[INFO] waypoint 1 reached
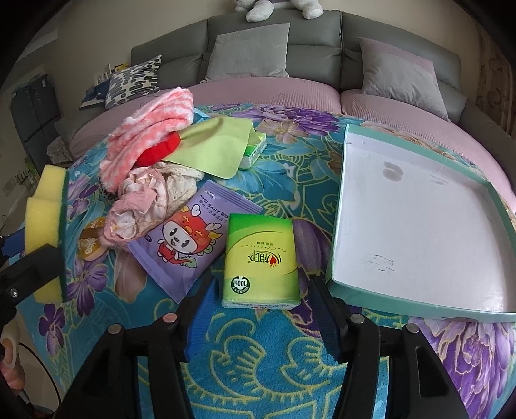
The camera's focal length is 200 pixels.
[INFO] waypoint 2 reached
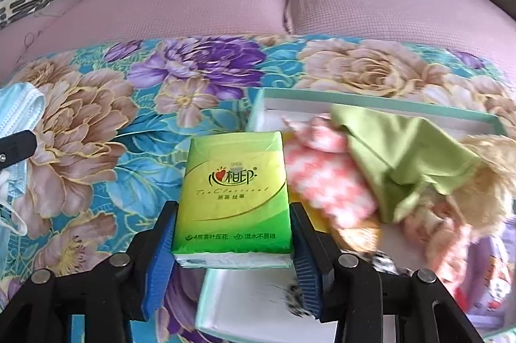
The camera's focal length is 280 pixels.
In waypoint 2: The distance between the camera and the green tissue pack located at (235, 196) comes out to 4.4 inches.
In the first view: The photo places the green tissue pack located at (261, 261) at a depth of 4.8 inches.
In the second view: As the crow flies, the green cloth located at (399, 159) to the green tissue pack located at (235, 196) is 6.0 inches.
